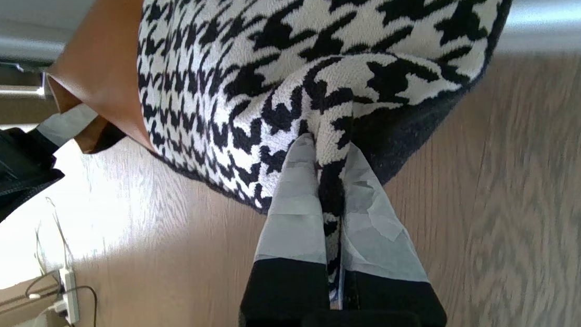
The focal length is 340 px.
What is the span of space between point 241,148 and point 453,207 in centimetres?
30.1

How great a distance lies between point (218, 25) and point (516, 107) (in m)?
0.30

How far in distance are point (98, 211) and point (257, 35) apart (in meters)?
1.05

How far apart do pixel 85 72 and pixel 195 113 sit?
0.544 feet

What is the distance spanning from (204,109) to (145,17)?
112mm

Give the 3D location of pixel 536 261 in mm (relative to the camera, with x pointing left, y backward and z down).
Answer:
(-240, -324, 96)

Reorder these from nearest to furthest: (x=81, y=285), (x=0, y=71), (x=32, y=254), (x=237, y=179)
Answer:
1. (x=237, y=179)
2. (x=0, y=71)
3. (x=81, y=285)
4. (x=32, y=254)

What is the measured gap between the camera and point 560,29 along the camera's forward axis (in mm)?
249

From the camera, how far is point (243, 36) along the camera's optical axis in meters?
0.15

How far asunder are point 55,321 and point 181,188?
1.06 meters

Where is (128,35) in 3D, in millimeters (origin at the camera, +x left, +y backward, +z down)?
(117, -245, -93)

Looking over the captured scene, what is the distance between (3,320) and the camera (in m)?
1.22

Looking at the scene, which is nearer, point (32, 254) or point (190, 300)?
point (190, 300)

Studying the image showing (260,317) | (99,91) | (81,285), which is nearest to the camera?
(260,317)

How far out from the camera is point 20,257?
5.617 ft

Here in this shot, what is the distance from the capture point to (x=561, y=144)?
0.30m

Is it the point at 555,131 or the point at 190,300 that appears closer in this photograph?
the point at 555,131

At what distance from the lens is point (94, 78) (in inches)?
10.74

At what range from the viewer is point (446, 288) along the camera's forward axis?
38.4 centimetres

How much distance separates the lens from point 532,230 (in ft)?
1.06

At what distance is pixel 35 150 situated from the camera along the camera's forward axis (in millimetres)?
317

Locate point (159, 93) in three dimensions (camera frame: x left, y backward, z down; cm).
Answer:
(8.4, -21.6, -4.4)

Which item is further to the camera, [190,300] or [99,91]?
[190,300]
